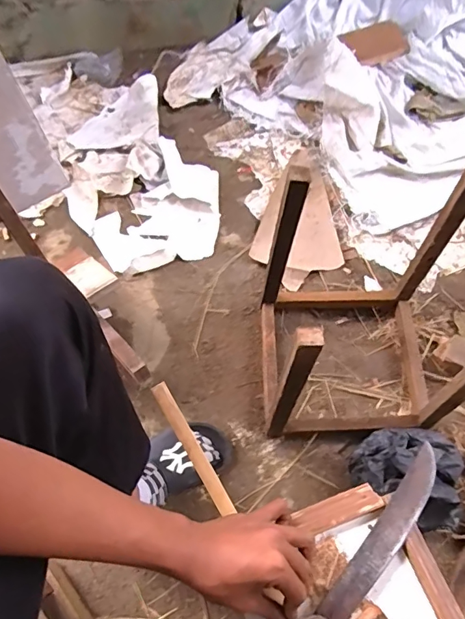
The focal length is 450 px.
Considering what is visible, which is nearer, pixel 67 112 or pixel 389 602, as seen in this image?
pixel 389 602

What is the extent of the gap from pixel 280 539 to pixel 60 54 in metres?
1.36

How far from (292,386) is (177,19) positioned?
44.21 inches

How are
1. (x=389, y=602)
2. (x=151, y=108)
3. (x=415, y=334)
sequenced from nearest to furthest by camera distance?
(x=389, y=602) < (x=415, y=334) < (x=151, y=108)

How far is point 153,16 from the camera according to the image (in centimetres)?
130.5

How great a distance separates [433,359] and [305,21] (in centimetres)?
97.6

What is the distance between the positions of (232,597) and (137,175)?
0.93 meters

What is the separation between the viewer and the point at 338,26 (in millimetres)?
1313

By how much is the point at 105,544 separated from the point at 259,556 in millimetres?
133

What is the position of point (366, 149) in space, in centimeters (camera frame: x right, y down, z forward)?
(30.5, -35.2, 111.3)

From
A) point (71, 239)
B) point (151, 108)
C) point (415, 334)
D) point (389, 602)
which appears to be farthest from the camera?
point (151, 108)

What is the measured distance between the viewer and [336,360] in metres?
0.88

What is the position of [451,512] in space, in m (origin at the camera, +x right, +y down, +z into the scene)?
(0.338, 0.316, 0.660)

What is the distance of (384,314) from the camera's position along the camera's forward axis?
37.75 inches

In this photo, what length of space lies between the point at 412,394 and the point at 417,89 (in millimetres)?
774

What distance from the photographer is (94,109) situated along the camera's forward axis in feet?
4.05

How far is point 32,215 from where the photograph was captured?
1.06 meters

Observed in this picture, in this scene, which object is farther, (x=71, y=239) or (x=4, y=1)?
(x=4, y=1)

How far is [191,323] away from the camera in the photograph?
3.060ft

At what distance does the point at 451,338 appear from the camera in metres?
0.89

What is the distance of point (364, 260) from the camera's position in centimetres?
99.7

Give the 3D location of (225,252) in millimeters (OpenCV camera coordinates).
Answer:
(-14, -113, 1013)

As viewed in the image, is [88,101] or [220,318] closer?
[220,318]
